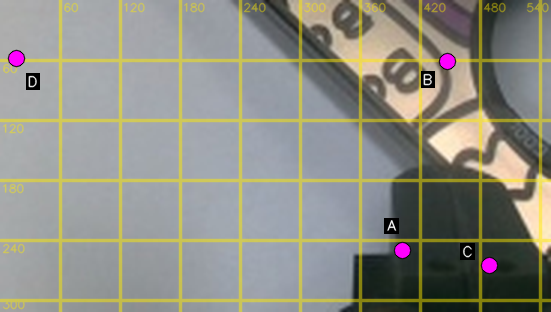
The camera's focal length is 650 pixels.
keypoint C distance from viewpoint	73 mm
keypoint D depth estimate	160 mm
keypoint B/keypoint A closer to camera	keypoint A
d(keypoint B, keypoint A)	37 mm
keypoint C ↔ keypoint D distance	124 mm
